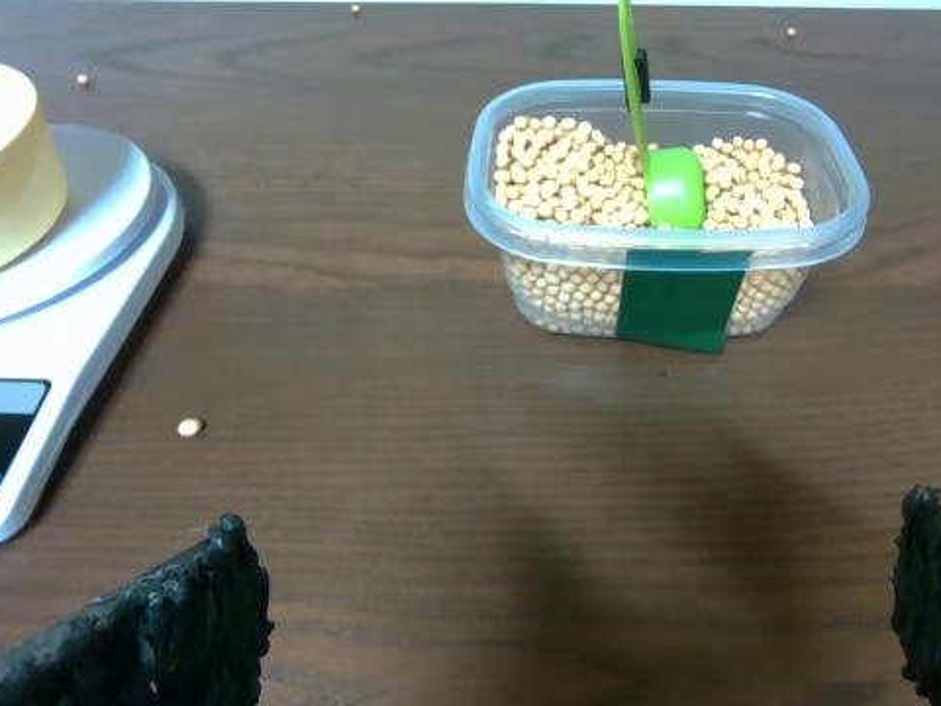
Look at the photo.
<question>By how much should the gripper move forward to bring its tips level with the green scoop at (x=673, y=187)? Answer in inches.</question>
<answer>Estimated 8.3 inches.</answer>
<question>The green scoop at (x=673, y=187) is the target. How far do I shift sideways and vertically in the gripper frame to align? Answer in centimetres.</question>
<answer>The gripper should go 4.6 centimetres to the right and 2.0 centimetres up.</answer>
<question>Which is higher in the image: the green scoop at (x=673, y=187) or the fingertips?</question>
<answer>In the image, the green scoop at (x=673, y=187) appears higher than the fingertips.</answer>
